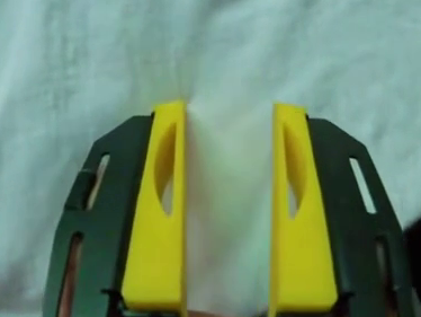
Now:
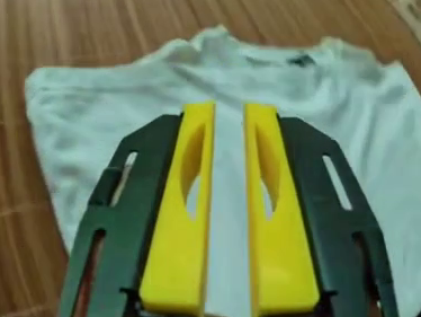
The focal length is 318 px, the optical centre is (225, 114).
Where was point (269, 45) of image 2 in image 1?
out of view
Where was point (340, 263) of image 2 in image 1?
on the gripper
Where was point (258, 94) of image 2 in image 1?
out of view
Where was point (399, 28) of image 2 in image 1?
out of view
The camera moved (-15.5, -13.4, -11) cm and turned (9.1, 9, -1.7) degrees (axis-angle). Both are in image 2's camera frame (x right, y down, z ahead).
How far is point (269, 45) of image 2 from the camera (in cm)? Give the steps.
Match in image 1: out of view, so can't triangulate
Depth by eye: about 47.5 cm
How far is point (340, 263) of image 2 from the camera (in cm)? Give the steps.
Match in image 1: it moves with the camera, so can't triangulate
Depth by eye: about 6.8 cm
